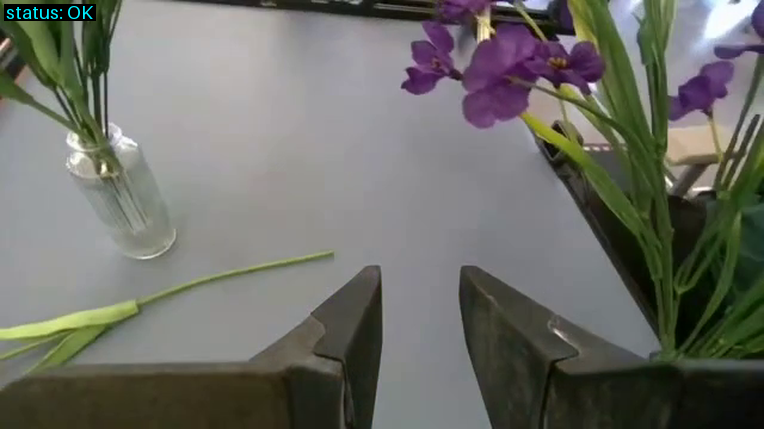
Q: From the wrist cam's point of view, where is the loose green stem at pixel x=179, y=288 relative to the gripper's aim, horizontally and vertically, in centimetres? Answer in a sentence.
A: To aim the arm at the loose green stem at pixel x=179, y=288, jog it 20.3 centimeters to the left and 12.8 centimeters down.
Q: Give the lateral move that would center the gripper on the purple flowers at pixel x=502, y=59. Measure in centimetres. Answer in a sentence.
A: In the left-right direction, the purple flowers at pixel x=502, y=59 are displaced from the claw by 3.0 centimeters to the right.
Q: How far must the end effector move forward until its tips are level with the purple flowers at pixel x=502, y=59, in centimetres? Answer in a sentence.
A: The axial distance from the jaws to the purple flowers at pixel x=502, y=59 is 4.8 centimeters.
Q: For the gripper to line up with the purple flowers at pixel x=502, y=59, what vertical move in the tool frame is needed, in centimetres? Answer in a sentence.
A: In the end effector's frame, the purple flowers at pixel x=502, y=59's up/down displacement from the approach line is 6.1 centimeters up.
